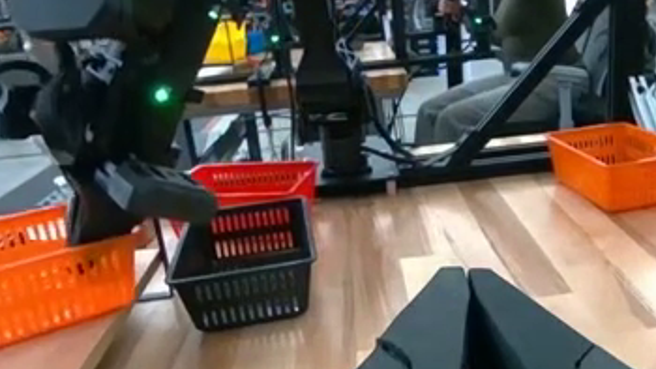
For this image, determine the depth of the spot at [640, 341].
Close to 39.8 cm.
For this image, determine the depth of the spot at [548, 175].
Close to 75.3 cm.
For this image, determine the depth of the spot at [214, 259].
Close to 60.3 cm.
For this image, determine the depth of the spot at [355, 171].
Close to 77.1 cm.
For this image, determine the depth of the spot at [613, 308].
Close to 44.1 cm.
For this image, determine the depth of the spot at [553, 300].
Close to 46.7 cm.
